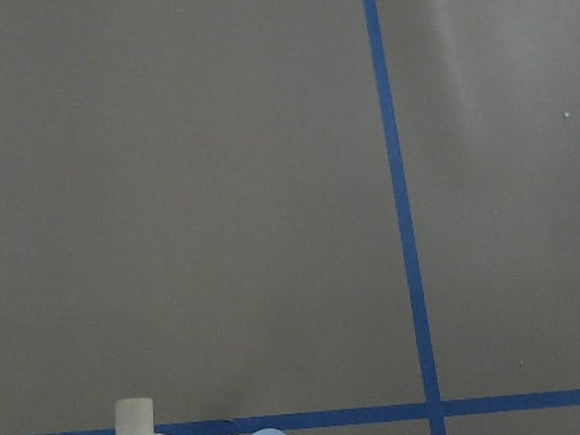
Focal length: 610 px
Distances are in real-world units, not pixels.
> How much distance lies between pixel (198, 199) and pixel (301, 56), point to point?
roughly 141 millimeters
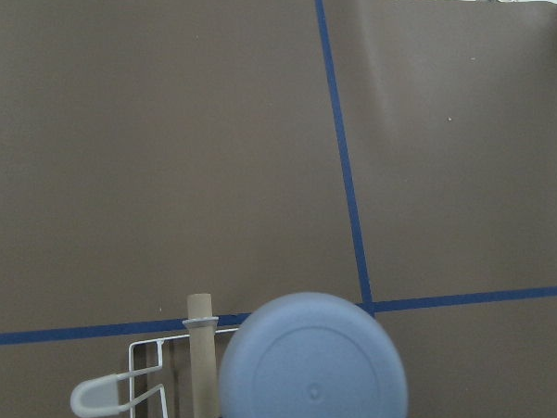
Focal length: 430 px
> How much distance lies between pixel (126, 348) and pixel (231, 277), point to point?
roughly 113 millimeters
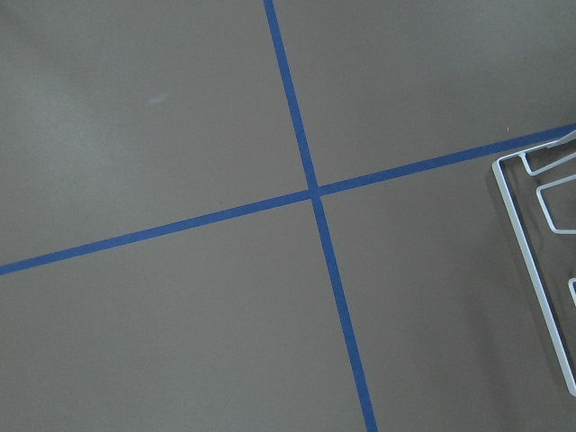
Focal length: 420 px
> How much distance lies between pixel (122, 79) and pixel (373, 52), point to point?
roughly 275 millimeters
